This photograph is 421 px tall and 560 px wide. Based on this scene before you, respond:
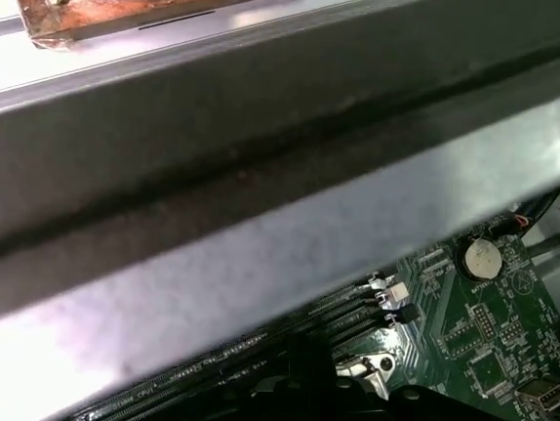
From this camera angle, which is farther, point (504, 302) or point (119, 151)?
point (504, 302)

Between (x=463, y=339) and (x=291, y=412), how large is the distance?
127 millimetres

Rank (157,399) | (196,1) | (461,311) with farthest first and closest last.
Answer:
(196,1) > (461,311) > (157,399)

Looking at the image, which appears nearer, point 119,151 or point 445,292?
point 119,151

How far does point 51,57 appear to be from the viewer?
20.0 cm

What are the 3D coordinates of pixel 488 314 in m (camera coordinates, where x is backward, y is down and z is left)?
(-0.187, 0.051, -0.102)

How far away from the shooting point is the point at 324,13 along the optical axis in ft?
0.766

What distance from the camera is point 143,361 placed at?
23mm

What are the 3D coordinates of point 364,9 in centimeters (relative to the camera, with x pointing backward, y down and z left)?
(-23.8, -12.5, -5.3)

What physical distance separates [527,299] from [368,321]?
87 millimetres

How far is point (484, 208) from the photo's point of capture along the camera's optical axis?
0.096 feet

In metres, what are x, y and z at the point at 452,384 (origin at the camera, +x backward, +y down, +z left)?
(-0.176, 0.080, -0.079)

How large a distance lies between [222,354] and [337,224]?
0.151m

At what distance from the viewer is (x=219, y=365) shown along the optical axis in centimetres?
16.1

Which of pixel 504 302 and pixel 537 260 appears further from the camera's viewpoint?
pixel 537 260

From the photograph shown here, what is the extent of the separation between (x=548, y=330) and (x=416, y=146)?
8.42 inches

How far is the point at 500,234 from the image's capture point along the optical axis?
0.637 ft

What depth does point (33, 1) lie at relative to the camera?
0.646 feet

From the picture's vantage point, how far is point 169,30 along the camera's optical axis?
0.704ft

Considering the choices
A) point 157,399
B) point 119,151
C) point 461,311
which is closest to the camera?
point 119,151

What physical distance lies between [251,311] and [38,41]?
22.8cm

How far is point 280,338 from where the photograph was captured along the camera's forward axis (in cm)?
16.8
